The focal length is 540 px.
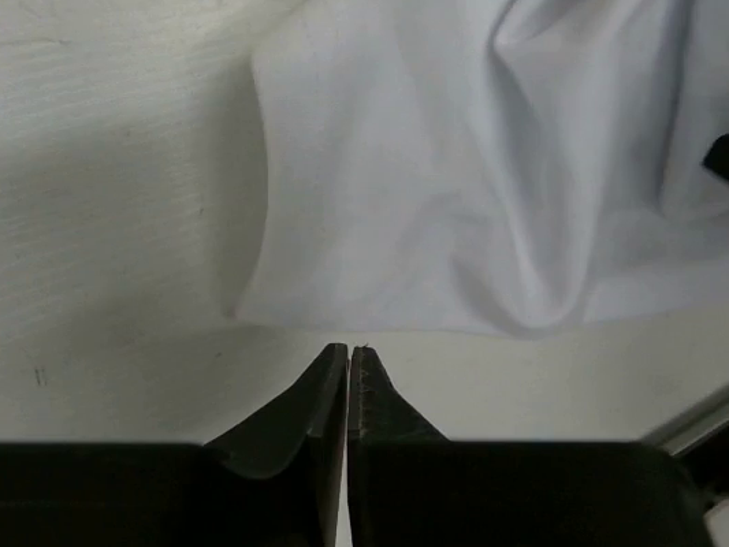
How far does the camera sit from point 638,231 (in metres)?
0.267

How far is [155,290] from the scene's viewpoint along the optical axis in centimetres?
16.9

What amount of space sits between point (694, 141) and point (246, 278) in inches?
8.26

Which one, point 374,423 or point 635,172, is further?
point 635,172

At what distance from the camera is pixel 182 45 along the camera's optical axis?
0.485ft

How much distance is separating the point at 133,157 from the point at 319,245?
0.065 meters

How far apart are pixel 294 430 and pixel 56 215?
105 millimetres

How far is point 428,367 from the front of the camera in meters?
0.239

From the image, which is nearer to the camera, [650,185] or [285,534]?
[285,534]

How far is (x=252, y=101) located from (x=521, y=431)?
224mm

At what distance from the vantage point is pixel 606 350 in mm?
301

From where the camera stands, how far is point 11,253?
5.77 inches

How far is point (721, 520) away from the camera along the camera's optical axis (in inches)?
19.74

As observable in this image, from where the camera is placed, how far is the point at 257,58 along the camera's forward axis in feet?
0.516

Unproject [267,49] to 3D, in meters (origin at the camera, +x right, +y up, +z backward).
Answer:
(-0.028, 0.064, -0.157)

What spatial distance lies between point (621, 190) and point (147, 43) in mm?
209

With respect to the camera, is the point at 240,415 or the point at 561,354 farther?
the point at 561,354

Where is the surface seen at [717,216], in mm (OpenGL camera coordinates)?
(180, 29, -271)

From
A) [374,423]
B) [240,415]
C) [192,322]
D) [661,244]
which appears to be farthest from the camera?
[661,244]

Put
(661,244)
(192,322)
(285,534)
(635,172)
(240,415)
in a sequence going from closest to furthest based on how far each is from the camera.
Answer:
(285,534), (192,322), (240,415), (635,172), (661,244)

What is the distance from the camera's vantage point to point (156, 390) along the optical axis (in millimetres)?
182

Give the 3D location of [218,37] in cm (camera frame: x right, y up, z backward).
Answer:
(-4.1, 6.5, -15.1)

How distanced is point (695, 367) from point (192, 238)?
351 mm
